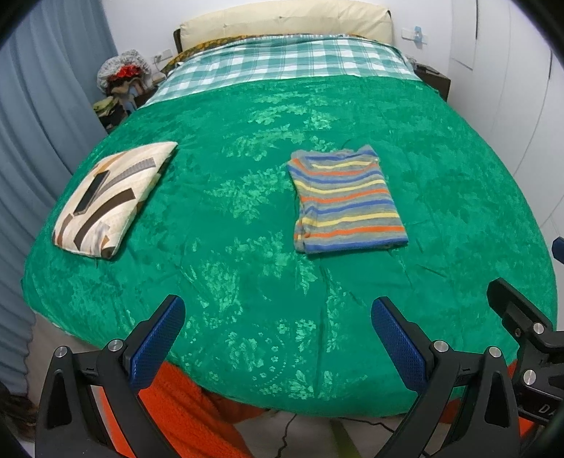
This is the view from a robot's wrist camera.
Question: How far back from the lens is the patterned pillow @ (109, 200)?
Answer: About 43.5 cm

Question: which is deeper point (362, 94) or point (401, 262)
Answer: Point (362, 94)

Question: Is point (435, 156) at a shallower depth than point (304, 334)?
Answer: No

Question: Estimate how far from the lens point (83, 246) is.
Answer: About 38.5 cm

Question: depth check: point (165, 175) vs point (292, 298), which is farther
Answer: Point (165, 175)

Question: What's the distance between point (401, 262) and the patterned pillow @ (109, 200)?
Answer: About 64.2 cm

